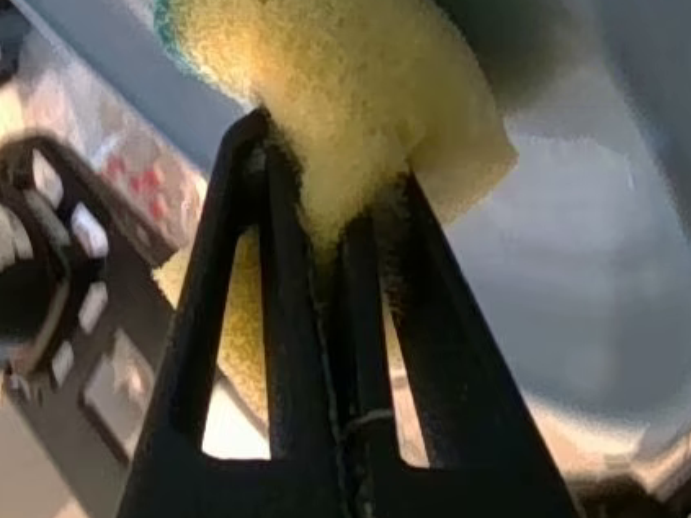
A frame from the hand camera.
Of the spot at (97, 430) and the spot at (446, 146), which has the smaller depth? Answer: the spot at (446, 146)
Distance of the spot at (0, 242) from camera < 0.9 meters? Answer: yep
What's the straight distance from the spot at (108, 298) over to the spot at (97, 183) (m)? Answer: about 0.066 meters
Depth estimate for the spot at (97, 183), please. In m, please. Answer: about 0.589 meters
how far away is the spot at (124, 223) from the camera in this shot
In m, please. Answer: about 0.576 meters
